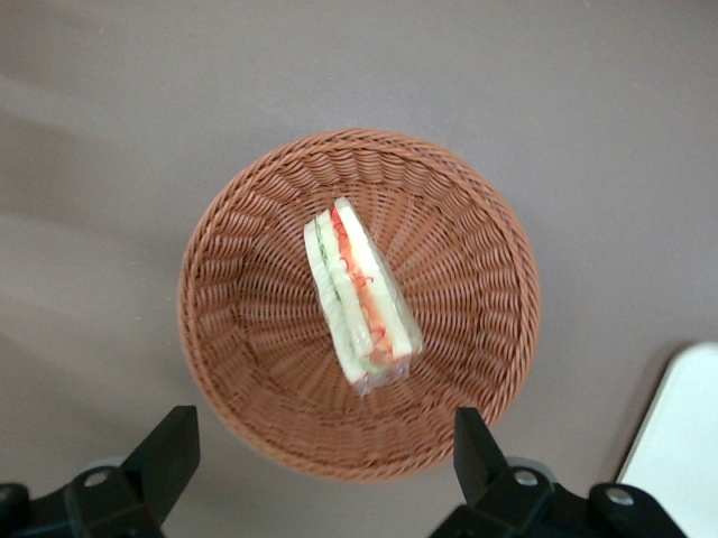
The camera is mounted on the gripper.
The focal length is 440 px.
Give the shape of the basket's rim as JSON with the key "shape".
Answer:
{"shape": "round"}
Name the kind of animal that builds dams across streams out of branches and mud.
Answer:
Beavers build dams out of branches and mud.
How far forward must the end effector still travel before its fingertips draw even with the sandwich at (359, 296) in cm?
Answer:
14.1 centimeters
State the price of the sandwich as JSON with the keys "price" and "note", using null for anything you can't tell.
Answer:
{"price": null, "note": "The photo doesn't show the price."}
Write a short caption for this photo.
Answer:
Wrapped sandwich in a wicker basket
